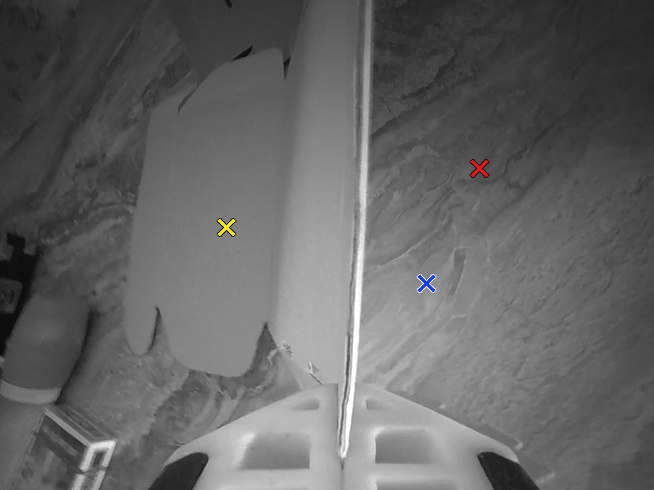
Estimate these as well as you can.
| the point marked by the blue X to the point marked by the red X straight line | 6.8 cm |
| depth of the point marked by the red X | 22.5 cm |
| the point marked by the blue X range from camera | 22.1 cm |
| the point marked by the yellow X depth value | 27.9 cm |
